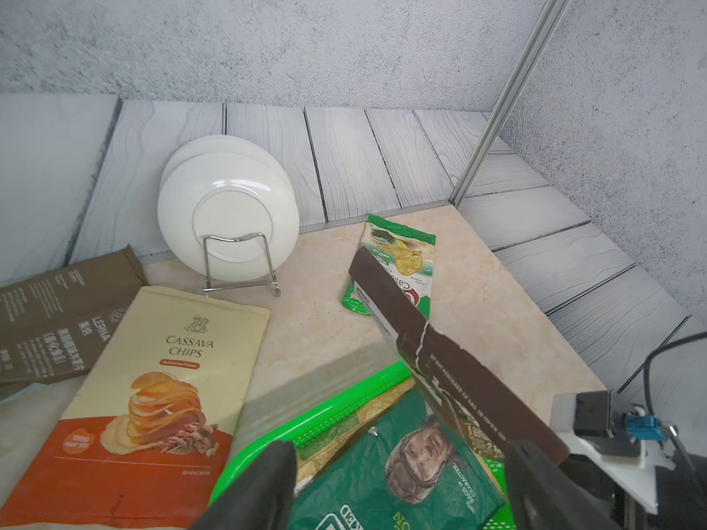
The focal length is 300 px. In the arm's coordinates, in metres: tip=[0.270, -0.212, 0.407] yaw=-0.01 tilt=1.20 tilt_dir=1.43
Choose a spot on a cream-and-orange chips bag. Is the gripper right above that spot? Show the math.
Cream-and-orange chips bag: pixel (126, 468)
Going straight down, the gripper lands at: (296, 523)
Offset right in the picture ≈ -0.200 m
Offset up in the picture ≈ 0.045 m
Picture right, in the arm's axes = (cos(yaw), sin(yaw)) = (cos(-0.01), sin(-0.01)) = (1.000, -0.010)
Picture up, in the arm's axes = (-sin(yaw), cos(yaw)) = (0.010, 1.000)
Move = offset right × picture right + offset up × picture up = -0.200 × (1.000, -0.010) + 0.045 × (0.010, 1.000) = (-0.200, 0.047) m
Goal = tip + move = (0.270, -0.212) + (-0.200, 0.047) = (0.070, -0.165) m
Length of the move = √((-0.200)² + 0.047²) = 0.205 m
Lined up (within 0.02 m)? 0.205 ≥ 0.02, so no
